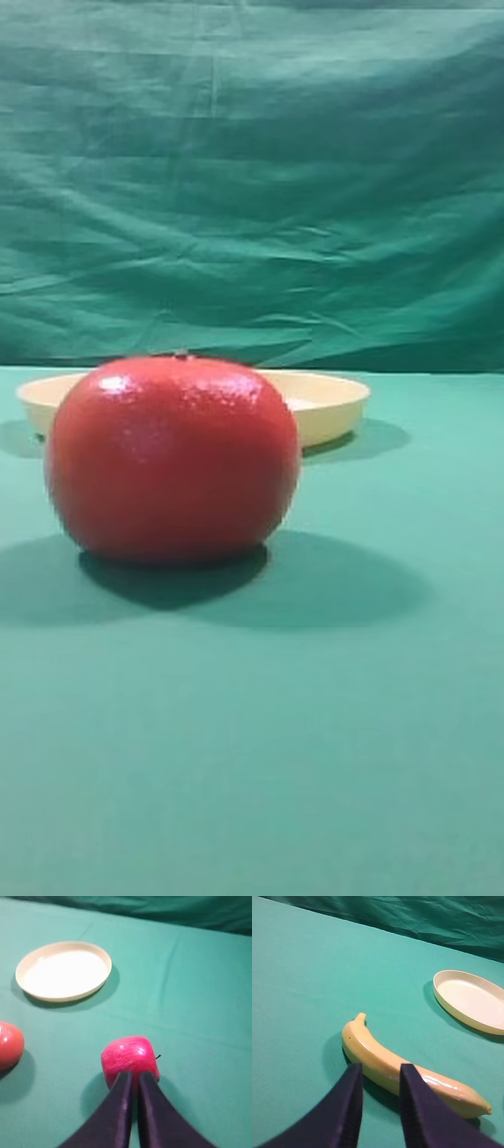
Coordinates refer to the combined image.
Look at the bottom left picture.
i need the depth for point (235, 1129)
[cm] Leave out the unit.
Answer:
28.2
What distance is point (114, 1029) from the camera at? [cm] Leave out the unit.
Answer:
38.2
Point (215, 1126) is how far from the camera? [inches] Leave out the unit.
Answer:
11.2
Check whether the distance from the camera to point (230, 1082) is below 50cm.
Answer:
Yes
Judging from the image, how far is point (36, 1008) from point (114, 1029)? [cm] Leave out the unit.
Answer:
13.3
